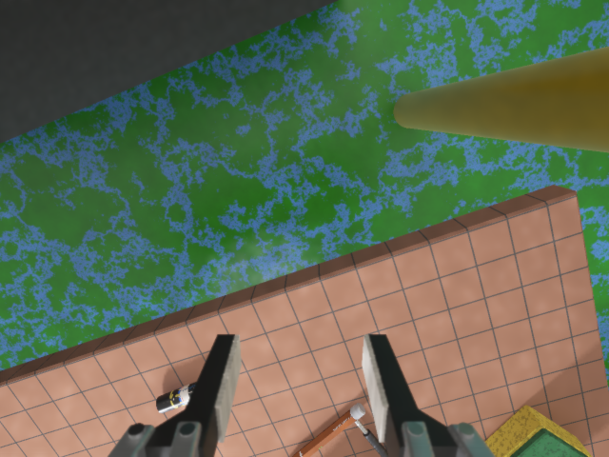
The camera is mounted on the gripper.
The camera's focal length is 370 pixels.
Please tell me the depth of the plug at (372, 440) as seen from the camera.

32.0 centimetres.

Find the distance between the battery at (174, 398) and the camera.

30.3 centimetres.

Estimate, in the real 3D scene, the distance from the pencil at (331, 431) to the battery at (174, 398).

13.6 centimetres.

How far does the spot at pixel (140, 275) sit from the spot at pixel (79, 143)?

41.9 centimetres.

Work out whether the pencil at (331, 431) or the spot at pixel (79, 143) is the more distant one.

The spot at pixel (79, 143).

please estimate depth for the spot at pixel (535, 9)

91.3 centimetres.

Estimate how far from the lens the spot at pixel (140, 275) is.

114.4 centimetres.

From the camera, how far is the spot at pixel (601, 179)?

103.3 centimetres.

